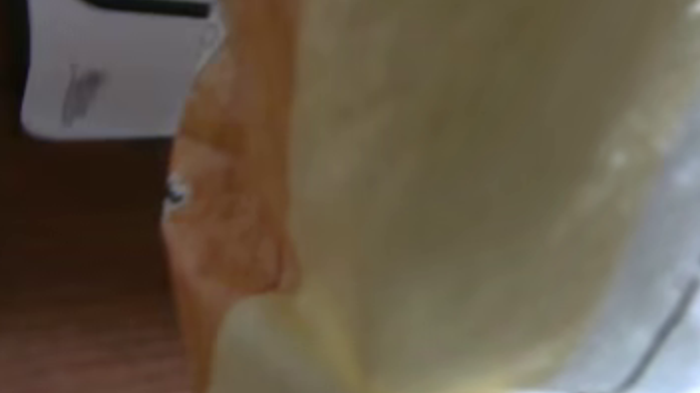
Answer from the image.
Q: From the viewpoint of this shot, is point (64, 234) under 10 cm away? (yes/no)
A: No
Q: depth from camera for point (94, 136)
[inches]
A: 10.6 in.
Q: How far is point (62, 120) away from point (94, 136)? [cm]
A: Roughly 2.0 cm in a straight line.
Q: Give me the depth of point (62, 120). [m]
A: I'd estimate 0.250 m.
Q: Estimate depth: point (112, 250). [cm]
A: I'd say 26.3 cm.
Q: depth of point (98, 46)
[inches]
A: The camera is 8.7 in from point (98, 46).
